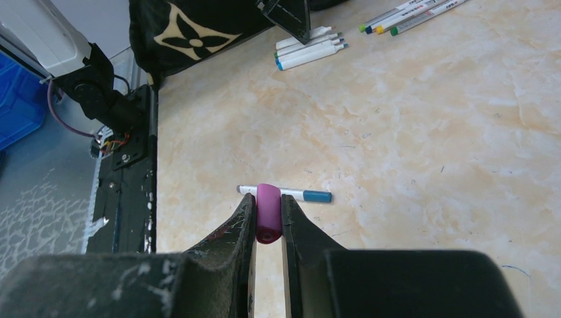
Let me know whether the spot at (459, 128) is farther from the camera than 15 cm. yes
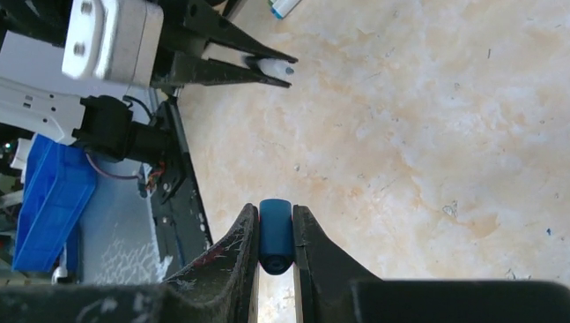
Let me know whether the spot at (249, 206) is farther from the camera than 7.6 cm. yes
